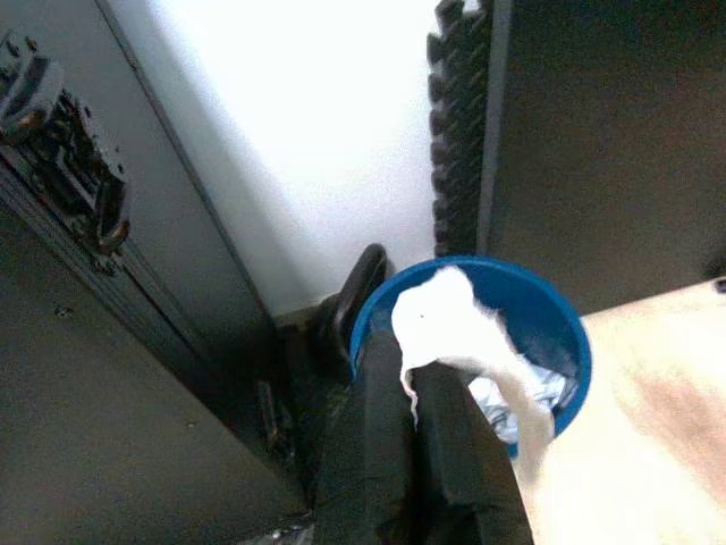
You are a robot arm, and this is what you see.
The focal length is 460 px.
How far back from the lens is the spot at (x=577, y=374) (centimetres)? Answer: Maybe 54.9 cm.
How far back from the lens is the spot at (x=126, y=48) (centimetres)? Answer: Maybe 49.2 cm.
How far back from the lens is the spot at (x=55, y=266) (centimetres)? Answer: Maybe 24.5 cm.
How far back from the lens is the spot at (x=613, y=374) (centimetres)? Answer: Maybe 81.7 cm.
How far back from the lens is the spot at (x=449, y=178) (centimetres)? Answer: Maybe 68.5 cm.
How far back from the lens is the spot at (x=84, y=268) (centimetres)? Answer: Maybe 26.5 cm.
